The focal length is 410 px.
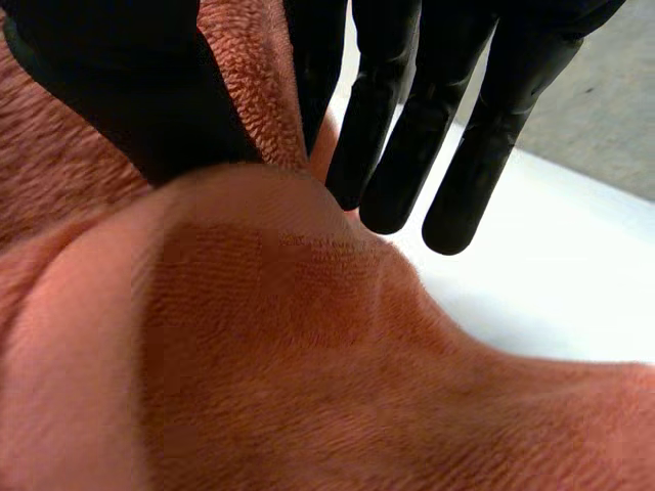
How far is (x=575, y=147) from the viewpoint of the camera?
1.781 ft

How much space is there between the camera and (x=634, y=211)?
42.0 centimetres

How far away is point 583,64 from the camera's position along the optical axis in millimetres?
522

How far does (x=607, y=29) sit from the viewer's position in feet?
1.627

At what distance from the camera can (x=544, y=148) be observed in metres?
0.580

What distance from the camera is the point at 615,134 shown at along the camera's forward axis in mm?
499

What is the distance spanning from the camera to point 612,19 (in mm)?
489

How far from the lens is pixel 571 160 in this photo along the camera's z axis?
0.549 metres
